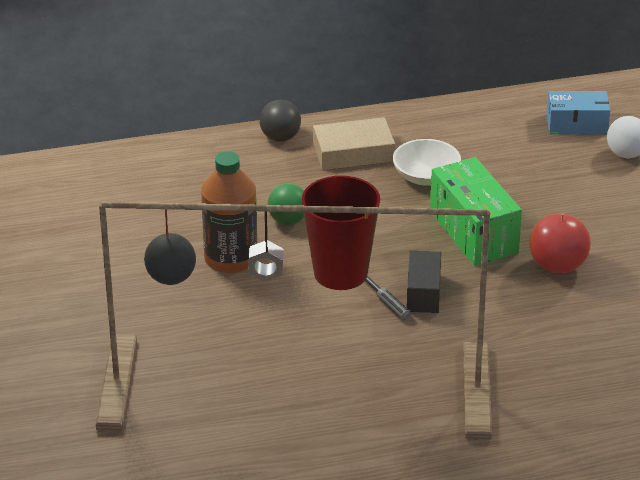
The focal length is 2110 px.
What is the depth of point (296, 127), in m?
2.853
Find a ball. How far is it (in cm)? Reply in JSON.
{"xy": [280, 120], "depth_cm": 283.9}
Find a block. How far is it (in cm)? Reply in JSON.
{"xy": [424, 281], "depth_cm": 257.6}
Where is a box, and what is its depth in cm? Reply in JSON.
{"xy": [578, 112], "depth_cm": 286.6}
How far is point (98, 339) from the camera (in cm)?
255.1
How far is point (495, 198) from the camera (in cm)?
265.6
